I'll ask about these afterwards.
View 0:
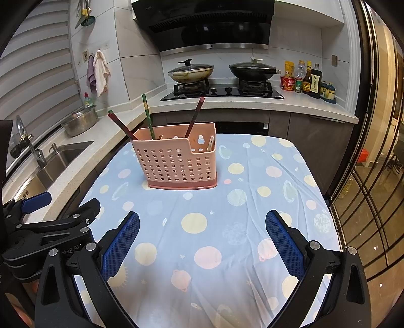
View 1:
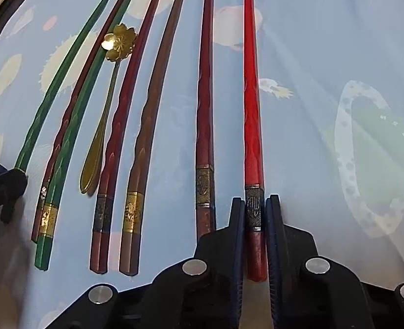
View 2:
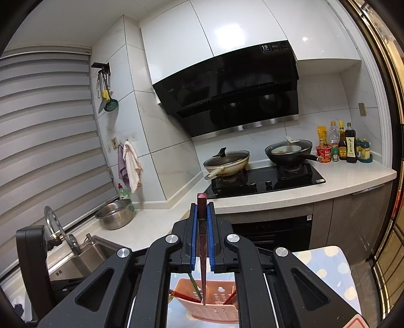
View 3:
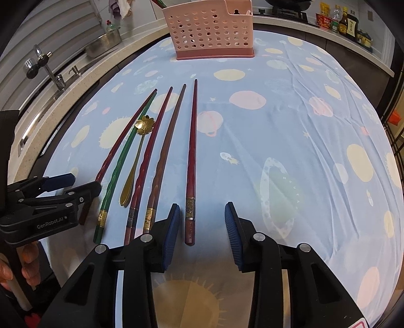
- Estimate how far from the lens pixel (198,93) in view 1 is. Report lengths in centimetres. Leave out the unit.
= 15.8
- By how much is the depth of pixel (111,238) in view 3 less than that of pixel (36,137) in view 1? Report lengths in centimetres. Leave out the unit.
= 7.5
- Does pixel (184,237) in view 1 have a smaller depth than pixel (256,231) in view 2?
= yes
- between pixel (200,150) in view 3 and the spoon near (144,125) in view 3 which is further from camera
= spoon near (144,125) in view 3
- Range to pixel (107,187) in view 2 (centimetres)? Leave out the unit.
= 100.8
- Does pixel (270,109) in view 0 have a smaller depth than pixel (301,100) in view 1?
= no
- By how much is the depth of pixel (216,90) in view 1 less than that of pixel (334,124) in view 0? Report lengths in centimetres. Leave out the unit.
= 50.5
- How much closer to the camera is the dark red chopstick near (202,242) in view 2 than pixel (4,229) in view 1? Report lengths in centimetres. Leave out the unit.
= 6.5
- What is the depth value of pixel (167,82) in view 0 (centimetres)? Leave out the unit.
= 124.5
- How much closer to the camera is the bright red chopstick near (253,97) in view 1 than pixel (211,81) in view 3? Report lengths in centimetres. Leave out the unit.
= 7.7
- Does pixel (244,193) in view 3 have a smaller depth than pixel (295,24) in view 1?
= yes
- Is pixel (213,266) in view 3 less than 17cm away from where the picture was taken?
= yes
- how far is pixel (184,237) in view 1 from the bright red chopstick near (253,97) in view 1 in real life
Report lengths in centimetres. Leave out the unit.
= 7.3
